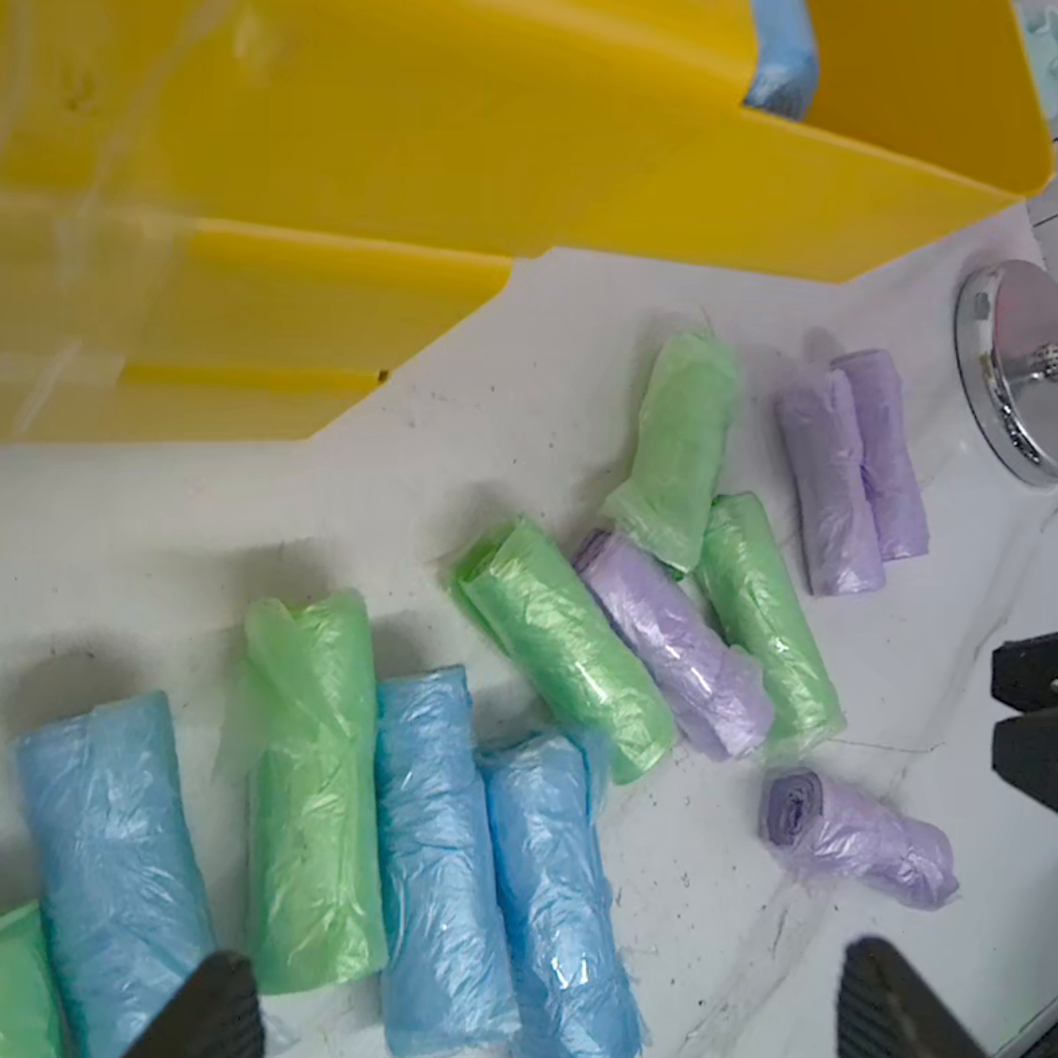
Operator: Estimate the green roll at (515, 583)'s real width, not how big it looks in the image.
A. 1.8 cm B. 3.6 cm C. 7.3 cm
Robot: B.
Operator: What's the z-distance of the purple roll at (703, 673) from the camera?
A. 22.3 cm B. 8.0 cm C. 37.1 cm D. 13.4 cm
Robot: C.
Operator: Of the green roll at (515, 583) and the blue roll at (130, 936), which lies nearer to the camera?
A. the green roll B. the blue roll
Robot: B.
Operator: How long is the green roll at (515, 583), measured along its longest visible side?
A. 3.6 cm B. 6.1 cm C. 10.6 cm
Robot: C.
